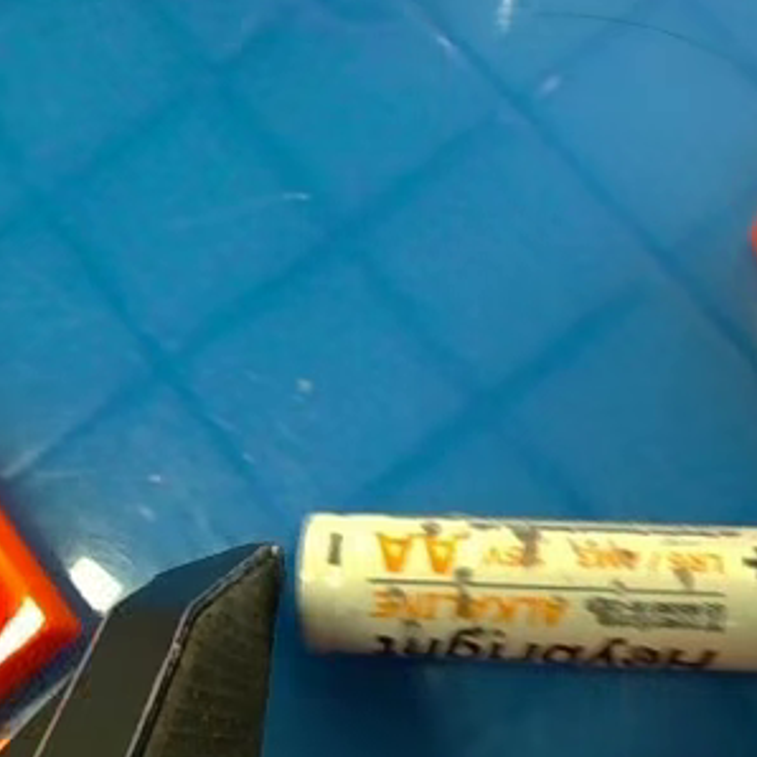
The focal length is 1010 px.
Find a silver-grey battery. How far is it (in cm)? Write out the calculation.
Position in the image: (549, 593)
Opposite edges: (554, 662), (559, 523)
Apparent size = sqrt((559 - 554)**2 + (662 - 523)**2) = 139 px
Actual size ~ 1.4 cm
Depth = focal length * actual size / apparent size = 1010 * 1.4 / 139 = 10.2 cm
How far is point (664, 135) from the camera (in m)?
0.13
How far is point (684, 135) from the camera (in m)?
0.12
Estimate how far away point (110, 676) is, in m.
0.07
